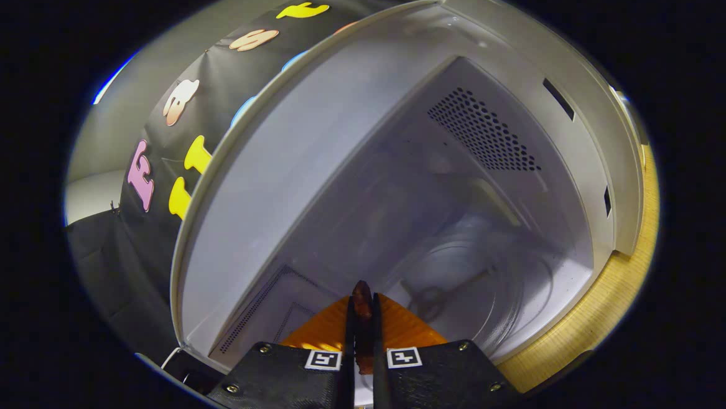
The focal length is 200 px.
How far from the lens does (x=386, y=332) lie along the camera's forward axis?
84 mm

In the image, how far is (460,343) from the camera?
5.9cm

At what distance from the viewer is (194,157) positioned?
1.471 feet

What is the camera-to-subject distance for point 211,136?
0.445 m

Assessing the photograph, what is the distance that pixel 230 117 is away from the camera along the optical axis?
0.442 metres

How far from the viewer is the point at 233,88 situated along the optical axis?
43.4 centimetres

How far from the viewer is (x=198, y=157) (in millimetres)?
449

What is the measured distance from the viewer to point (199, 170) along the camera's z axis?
1.480 feet

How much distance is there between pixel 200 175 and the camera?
45.5 cm
